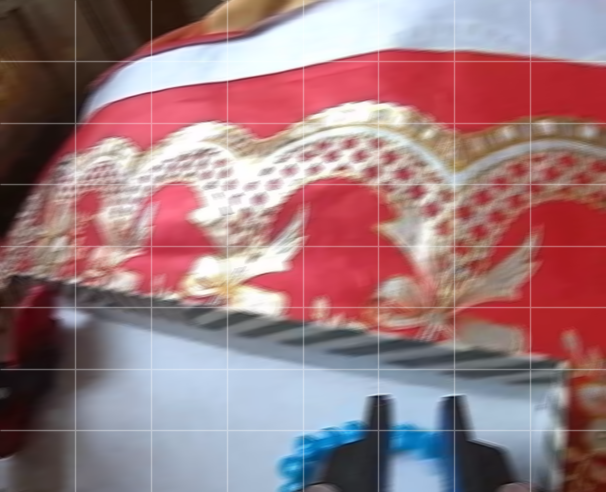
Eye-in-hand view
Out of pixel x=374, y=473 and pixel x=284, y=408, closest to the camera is pixel x=374, y=473.
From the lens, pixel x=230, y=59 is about 0.284 metres away.
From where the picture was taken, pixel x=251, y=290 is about 0.214 metres away.
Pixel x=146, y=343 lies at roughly 0.214 metres from the camera.
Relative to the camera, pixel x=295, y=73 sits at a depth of 0.247 metres.
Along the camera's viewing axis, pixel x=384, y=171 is 0.195 metres out.
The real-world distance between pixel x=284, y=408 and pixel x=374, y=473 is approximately 0.089 metres.
